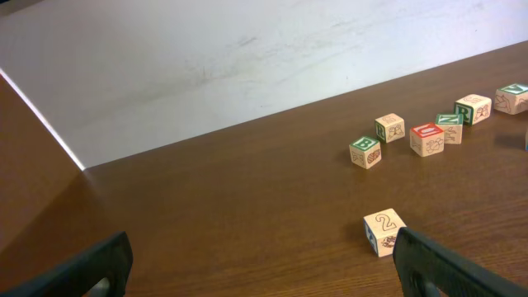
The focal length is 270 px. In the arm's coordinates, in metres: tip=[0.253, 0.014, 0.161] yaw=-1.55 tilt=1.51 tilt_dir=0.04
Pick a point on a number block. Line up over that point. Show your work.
Number block: at (389, 124)
Where the gripper would land: below the image
Offset right in the image ~ 0.151 m
Offset up in the image ~ 0.293 m
Image right, in the arm's axes = (cos(yaw), sin(yaw)) = (cos(-1.55), sin(-1.55)) = (0.021, -1.000)
Image up, in the arm's axes = (-sin(yaw), cos(yaw)) = (1.000, 0.021)
Move = offset right * image right + offset up * image up = 0.151 * (0.021, -1.000) + 0.293 * (1.000, 0.021) = (0.296, -0.145) m
New position = tip + move = (0.253, 0.014) + (0.296, -0.145) = (0.549, -0.131) m
Length of the move = sqrt(0.296**2 + (-0.145)**2) = 0.330 m
Lined up before the move (within 0.02 m)? 0.330 >= 0.02, so no
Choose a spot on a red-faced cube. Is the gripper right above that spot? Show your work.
Red-faced cube: at (426, 134)
Where the gripper would land: below the image
Offset right in the image ~ 0.178 m
Offset up in the image ~ 0.243 m
Image right, in the arm's axes = (cos(yaw), sin(yaw)) = (cos(-1.55), sin(-1.55)) = (0.021, -1.000)
Image up, in the arm's axes = (-sin(yaw), cos(yaw)) = (1.000, 0.021)
Move = offset right * image right + offset up * image up = 0.178 * (0.021, -1.000) + 0.243 * (1.000, 0.021) = (0.247, -0.173) m
New position = tip + move = (0.253, 0.014) + (0.247, -0.173) = (0.500, -0.159) m
Length of the move = sqrt(0.247**2 + (-0.173)**2) = 0.302 m
Lined up (within 0.02 m)? 0.302 >= 0.02, so no
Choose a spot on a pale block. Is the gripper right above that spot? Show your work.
Pale block: at (365, 148)
Where the gripper would land: below the image
Offset right in the image ~ 0.101 m
Offset up in the image ~ 0.248 m
Image right, in the arm's axes = (cos(yaw), sin(yaw)) = (cos(-1.55), sin(-1.55)) = (0.021, -1.000)
Image up, in the arm's axes = (-sin(yaw), cos(yaw)) = (1.000, 0.021)
Move = offset right * image right + offset up * image up = 0.101 * (0.021, -1.000) + 0.248 * (1.000, 0.021) = (0.250, -0.096) m
New position = tip + move = (0.253, 0.014) + (0.250, -0.096) = (0.503, -0.082) m
Length of the move = sqrt(0.250**2 + (-0.096)**2) = 0.268 m
Lined up (within 0.02 m)? 0.268 >= 0.02, so no
